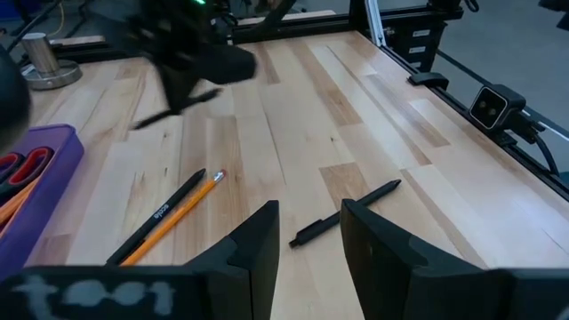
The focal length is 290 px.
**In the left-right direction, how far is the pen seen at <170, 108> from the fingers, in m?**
Left by 0.157 m.

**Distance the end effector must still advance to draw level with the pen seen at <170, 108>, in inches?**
10.5 in.

